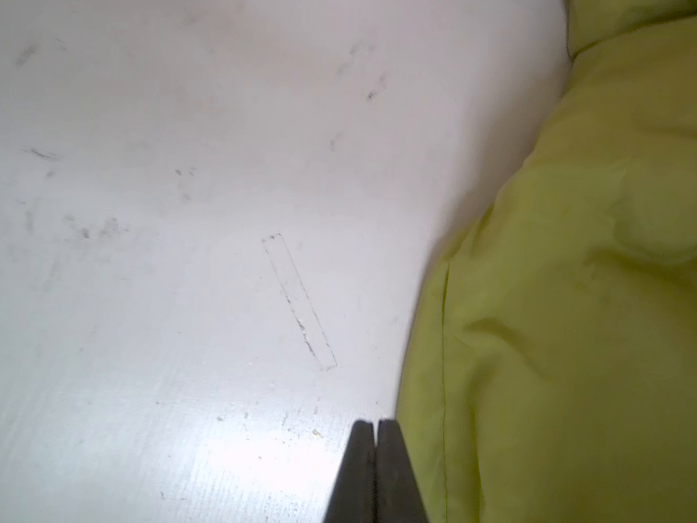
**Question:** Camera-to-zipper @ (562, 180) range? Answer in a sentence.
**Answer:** I can't tell, because I don't see any zipper.

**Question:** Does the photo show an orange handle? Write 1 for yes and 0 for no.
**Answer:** 0

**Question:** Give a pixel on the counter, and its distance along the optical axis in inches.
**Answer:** (93, 201), 7.7 inches

